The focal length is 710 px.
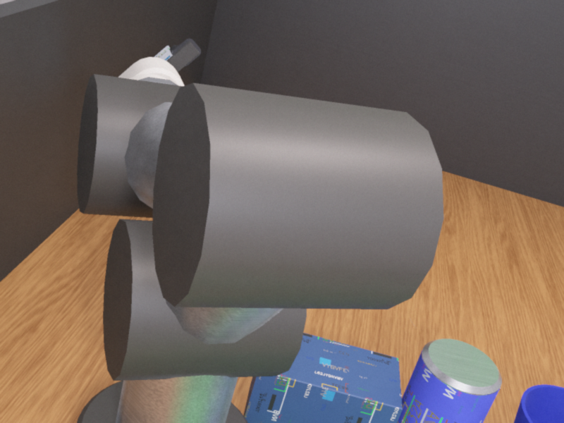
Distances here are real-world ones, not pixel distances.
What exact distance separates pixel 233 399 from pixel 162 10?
0.564 metres

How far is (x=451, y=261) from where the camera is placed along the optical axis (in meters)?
1.004

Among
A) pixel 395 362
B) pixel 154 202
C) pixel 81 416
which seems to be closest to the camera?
pixel 154 202

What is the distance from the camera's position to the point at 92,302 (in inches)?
28.41

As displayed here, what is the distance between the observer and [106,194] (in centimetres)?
50.5

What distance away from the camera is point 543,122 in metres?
1.264

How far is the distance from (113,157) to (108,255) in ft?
0.229

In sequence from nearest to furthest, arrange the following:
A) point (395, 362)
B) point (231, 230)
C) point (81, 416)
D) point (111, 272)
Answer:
1. point (231, 230)
2. point (111, 272)
3. point (81, 416)
4. point (395, 362)

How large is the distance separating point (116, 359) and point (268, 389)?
0.168 m

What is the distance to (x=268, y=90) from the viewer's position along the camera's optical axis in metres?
1.327

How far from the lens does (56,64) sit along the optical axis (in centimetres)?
69.1

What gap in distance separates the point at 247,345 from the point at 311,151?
18.4 cm

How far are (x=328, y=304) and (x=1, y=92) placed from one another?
0.389 metres

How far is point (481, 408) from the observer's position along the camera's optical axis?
0.551 meters

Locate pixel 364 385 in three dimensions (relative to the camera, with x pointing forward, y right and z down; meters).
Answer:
(0.589, 0.068, 0.144)

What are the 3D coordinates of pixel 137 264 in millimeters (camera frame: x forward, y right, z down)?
(427, -87, 32)

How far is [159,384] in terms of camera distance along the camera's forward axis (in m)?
0.475

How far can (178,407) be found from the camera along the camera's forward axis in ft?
1.574

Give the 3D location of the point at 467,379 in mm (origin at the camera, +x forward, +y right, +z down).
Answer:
(548, 142, 129)

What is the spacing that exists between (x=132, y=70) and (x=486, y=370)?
409mm

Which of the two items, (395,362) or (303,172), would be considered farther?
(395,362)

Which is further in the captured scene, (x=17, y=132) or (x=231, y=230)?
(x=17, y=132)
